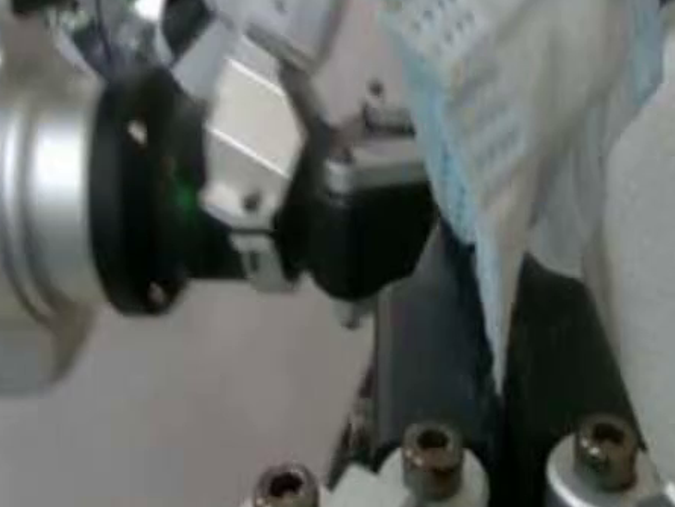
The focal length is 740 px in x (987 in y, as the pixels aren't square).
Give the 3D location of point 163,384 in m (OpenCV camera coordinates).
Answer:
(-0.147, 0.085, 0.651)

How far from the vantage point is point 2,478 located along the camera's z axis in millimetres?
654

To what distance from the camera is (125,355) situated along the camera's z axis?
0.645 m

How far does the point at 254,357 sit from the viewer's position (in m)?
0.653

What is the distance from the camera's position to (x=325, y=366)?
658 mm

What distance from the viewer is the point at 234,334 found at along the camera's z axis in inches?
25.52

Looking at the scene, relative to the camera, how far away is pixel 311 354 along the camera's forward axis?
0.655m

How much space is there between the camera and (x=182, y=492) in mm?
670

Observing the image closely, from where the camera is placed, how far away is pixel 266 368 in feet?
2.149

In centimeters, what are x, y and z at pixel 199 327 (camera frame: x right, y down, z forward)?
(-11.6, 4.8, 65.0)

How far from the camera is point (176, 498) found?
0.671 metres
